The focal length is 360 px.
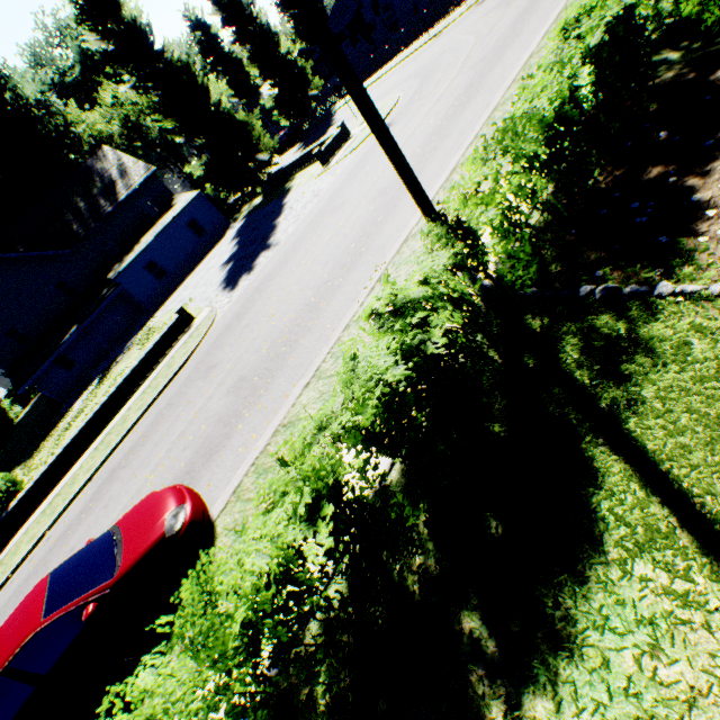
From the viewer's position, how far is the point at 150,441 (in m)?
11.4

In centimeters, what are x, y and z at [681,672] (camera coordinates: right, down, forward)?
(215, 209, 241)

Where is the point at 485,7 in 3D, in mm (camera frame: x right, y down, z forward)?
(7274, -20451, 20875)

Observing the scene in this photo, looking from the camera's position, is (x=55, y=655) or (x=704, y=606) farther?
(x=55, y=655)

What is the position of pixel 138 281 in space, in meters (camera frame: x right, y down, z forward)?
(-17.64, -6.24, 28.72)

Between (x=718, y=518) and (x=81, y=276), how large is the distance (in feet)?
128

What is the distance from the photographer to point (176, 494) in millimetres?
6523

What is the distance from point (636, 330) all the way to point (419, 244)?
5.11 metres

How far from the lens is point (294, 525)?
311cm

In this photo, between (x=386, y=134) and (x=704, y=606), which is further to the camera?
(x=386, y=134)

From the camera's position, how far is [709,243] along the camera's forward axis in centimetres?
415

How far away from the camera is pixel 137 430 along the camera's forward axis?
509 inches

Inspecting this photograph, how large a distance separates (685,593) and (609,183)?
5.72 m

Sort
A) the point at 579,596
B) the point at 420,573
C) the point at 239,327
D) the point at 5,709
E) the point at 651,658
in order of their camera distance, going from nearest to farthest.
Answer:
the point at 651,658
the point at 579,596
the point at 420,573
the point at 5,709
the point at 239,327

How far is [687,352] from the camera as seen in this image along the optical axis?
3.55m

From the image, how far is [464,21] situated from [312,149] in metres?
11.9

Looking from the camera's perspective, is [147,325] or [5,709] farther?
[147,325]

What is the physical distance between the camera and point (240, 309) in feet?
46.3

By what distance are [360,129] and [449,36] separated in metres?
8.59

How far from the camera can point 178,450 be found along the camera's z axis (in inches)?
381

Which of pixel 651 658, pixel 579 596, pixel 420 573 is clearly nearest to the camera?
pixel 651 658

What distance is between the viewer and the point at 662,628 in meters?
2.62

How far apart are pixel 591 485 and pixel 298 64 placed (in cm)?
4897
